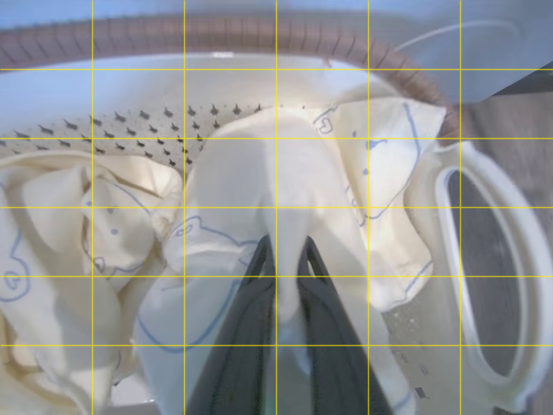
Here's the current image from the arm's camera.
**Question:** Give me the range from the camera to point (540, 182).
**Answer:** about 41.1 cm

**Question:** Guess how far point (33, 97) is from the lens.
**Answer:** about 13.0 cm

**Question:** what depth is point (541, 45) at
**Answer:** about 19.2 cm

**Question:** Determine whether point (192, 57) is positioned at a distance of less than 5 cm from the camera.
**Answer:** no

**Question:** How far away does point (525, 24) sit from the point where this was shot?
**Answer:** about 16.0 cm

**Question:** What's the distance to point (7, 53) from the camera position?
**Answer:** about 11.0 cm

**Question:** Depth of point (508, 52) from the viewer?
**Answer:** about 19.6 cm

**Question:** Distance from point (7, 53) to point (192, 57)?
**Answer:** about 7.3 cm

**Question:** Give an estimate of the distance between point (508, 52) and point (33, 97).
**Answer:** about 30.4 cm

